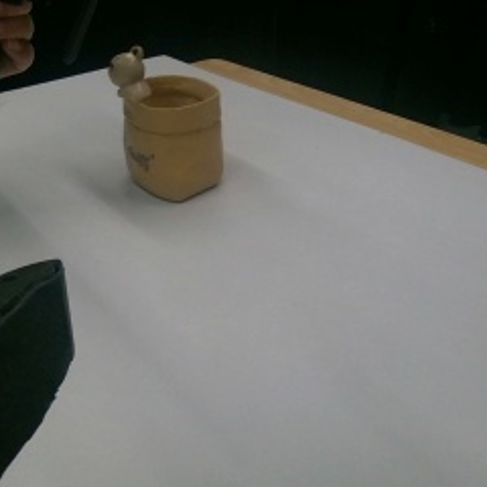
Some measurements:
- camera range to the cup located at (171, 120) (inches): 12.3
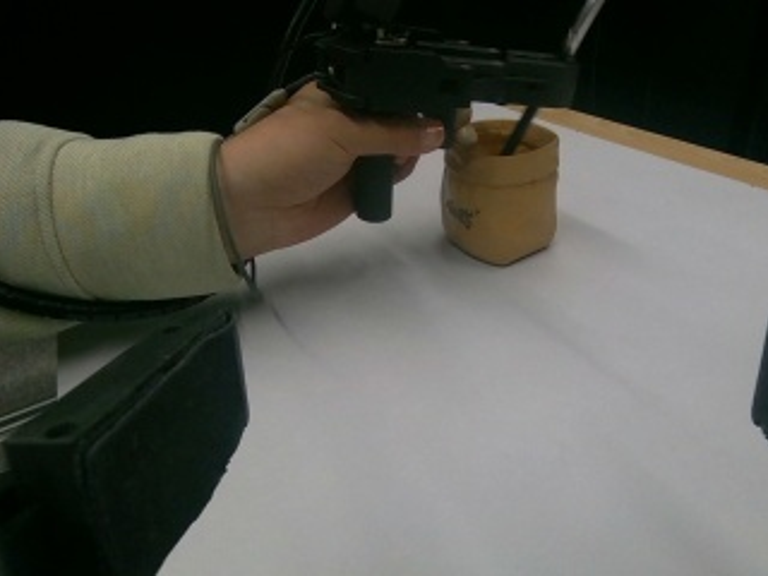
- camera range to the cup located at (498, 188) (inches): 12.7
